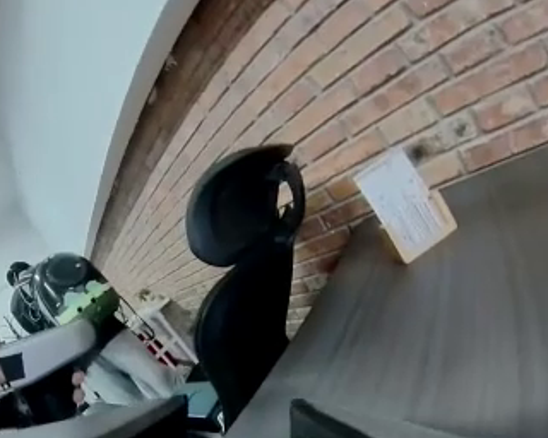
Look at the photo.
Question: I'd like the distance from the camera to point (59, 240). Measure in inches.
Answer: 82.1

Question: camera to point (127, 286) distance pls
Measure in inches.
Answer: 76.4

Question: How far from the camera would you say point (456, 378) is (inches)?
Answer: 6.4

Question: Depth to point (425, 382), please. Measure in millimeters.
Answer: 176

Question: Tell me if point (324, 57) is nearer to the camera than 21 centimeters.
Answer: No

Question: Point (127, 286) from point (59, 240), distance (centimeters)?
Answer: 98.4

